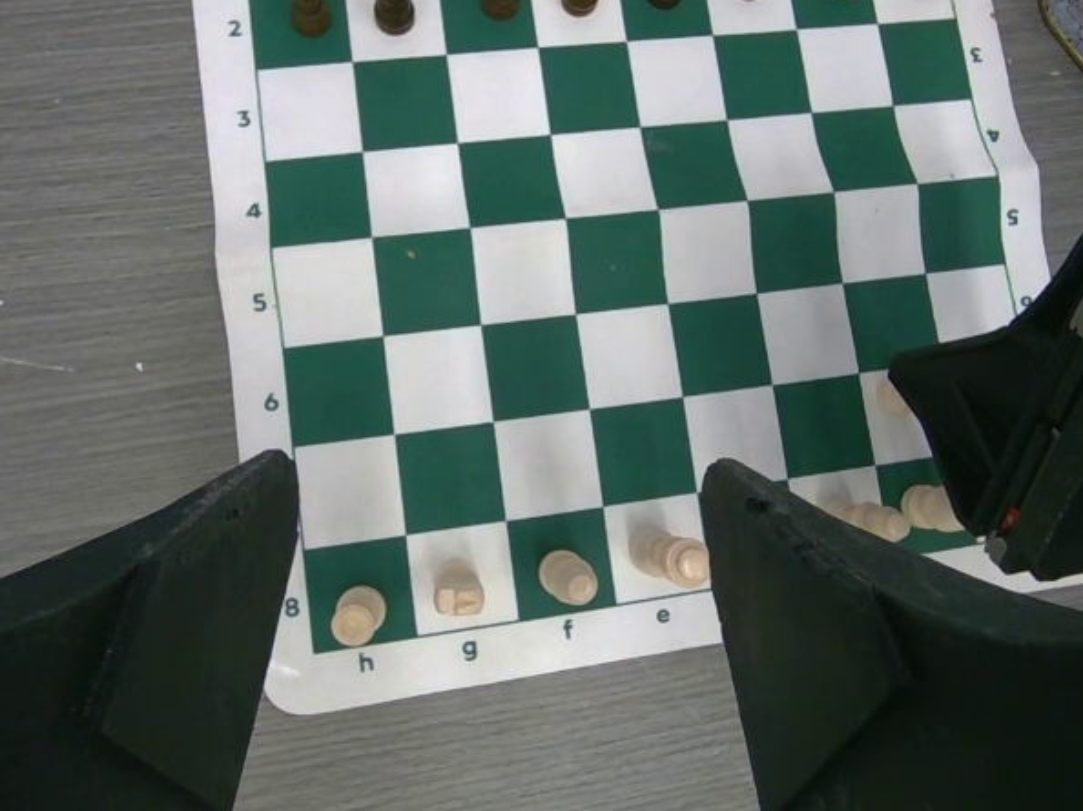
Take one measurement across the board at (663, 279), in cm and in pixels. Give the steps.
Actual span ≈ 33.2 cm
Edges: (228, 328), (1040, 238)
Apparent span = √((1040 − 228)² + (328 − 238)²) = 817 px
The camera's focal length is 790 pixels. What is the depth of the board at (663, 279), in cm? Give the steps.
Depth = focal length × actual span / apparent span = 790 × 33.2 / 817 = 32.1 cm
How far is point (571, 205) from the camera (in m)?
0.308
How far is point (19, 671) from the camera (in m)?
0.065
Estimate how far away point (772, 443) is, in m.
0.306
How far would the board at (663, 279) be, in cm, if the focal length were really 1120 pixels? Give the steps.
Depth = focal length × actual span / apparent span = 1120 × 33.2 / 817 = 45.5 cm
